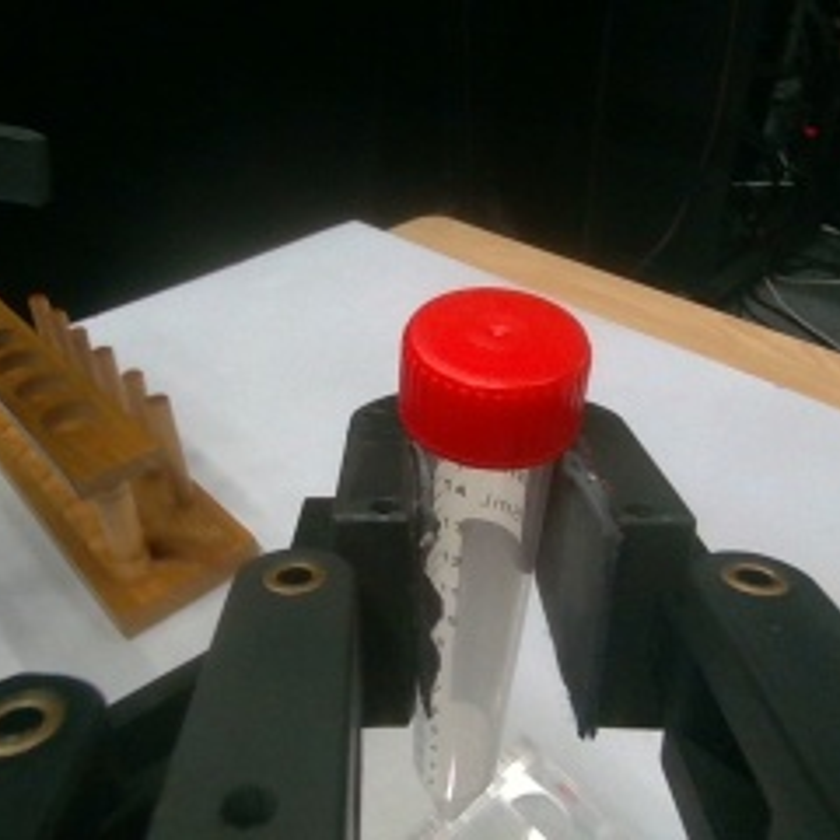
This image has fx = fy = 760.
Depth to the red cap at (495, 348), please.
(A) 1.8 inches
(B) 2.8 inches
(B) 2.8 inches
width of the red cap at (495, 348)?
0.7 inches
